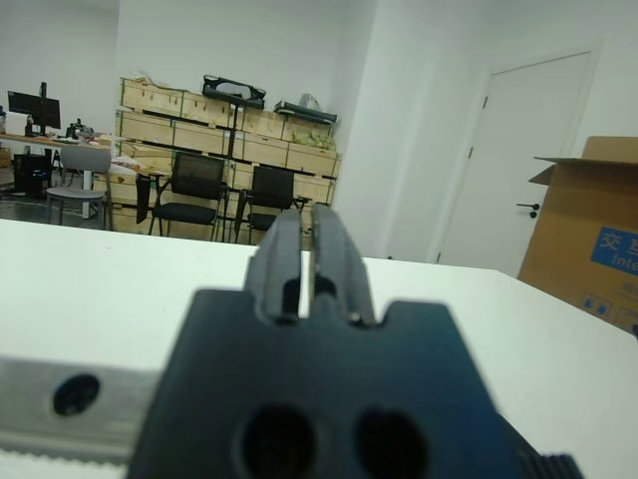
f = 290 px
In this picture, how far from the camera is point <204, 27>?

3.10 meters

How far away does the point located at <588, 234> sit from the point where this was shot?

1.94 meters

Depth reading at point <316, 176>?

3.07 meters

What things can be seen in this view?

A dark gripper, a white table, chairs, wooden crates, a monitor, a door and a cardboard box are in view.

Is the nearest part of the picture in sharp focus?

No, it is blurry.

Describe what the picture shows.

A dark gripper reaches over a white surface in a white-walled room, with chairs and stacked wooden crates in the background and an open cardboard box to the right.

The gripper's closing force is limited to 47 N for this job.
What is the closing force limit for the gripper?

47 N

